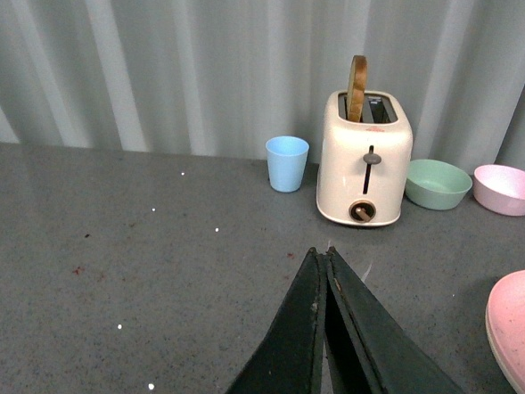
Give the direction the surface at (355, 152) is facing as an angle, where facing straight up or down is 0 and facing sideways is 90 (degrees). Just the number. 82
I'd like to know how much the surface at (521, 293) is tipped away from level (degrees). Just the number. 52
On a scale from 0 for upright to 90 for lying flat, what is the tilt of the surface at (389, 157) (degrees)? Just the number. 7
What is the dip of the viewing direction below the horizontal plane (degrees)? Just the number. 33
